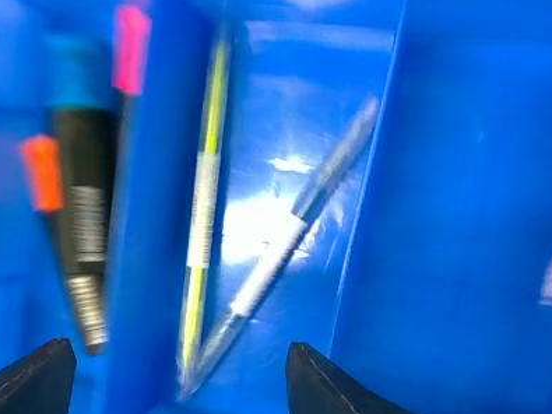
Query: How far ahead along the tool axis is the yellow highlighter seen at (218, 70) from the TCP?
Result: 135 mm
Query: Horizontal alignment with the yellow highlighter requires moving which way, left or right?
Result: Right
